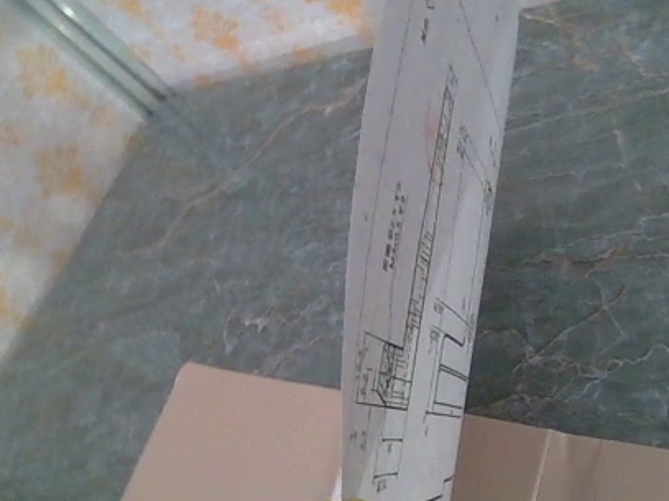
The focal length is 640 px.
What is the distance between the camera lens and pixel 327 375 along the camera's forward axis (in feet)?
1.038

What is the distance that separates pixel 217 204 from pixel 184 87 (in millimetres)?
212

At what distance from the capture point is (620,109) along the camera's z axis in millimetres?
296

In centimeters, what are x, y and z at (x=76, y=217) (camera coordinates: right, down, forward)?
(-25.2, -3.1, 63.3)

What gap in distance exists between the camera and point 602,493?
0.209 meters

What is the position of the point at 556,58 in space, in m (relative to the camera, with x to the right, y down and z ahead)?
(0.117, -0.101, 0.341)

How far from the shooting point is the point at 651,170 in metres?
0.268

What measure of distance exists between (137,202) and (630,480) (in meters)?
0.462

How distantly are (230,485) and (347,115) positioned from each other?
0.245 meters

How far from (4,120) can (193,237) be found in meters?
0.257

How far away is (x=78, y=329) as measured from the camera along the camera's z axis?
506 millimetres

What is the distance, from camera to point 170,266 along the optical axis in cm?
47.0

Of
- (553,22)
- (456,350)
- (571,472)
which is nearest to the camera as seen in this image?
(456,350)

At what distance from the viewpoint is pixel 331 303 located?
344mm

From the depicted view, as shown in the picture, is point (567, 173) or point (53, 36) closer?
point (567, 173)

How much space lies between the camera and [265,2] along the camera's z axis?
0.506 metres

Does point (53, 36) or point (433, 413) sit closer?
point (433, 413)

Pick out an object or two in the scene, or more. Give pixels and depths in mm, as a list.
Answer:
- folder (242, 464): 316 mm
